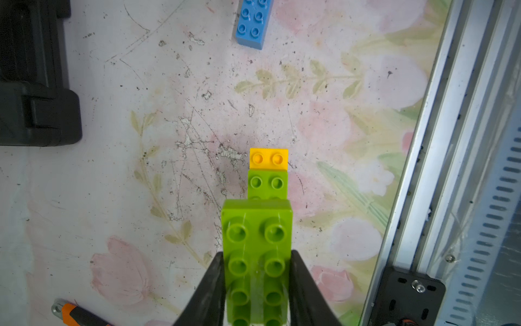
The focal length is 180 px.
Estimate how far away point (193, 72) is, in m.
0.24
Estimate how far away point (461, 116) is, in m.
0.21
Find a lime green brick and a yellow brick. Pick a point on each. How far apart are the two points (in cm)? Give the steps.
Lime green brick: at (266, 181), depth ≈ 13.6 cm
Yellow brick: at (270, 159), depth ≈ 14.8 cm
Offset across the image ≈ 1.6 cm
Depth offset = 14.8 - 13.6 = 1.2 cm
Distance = √(offset across the image² + depth offset²) = √(1.6² + 1.2²) = 2.0 cm
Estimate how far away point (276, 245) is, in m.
0.08
